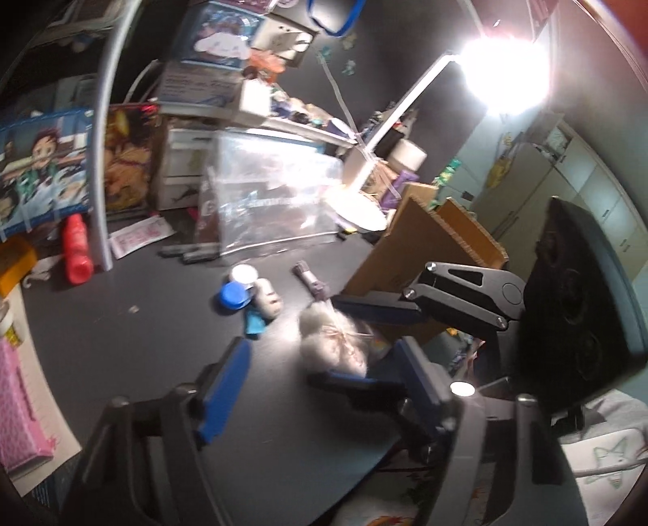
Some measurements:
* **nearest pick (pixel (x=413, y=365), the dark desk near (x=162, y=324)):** pixel (x=413, y=365)
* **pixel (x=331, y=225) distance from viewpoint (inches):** 17
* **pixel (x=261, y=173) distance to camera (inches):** 12
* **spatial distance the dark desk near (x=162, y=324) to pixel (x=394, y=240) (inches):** 11
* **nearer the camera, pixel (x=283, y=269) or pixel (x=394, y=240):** pixel (x=394, y=240)
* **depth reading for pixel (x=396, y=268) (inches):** 12
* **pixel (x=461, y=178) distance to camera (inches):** 45
